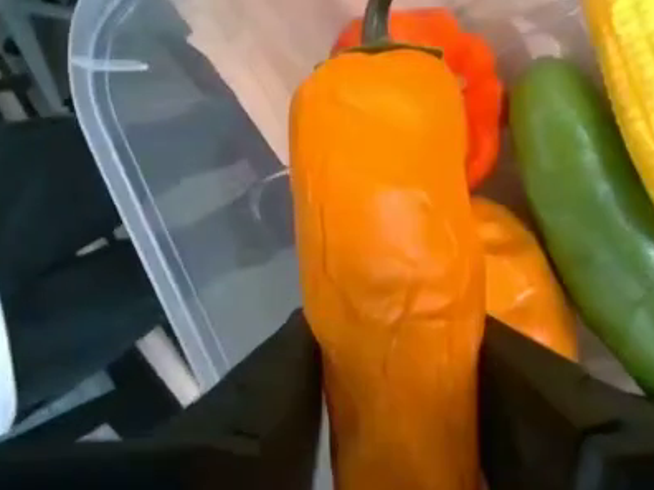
Give the two-axis move, ignoring depth, that centers the gripper on the orange pepper at 388,254. Answer in centimetres.
You'd go 0.4 cm to the left and 2.5 cm up.

What's the depth to the orange pepper at 388,254, in centimetres?
Estimated at 8.2 cm.

